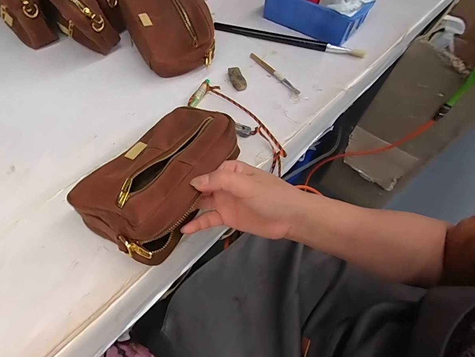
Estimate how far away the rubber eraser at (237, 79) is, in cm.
50.6
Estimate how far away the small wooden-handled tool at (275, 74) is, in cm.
52.1
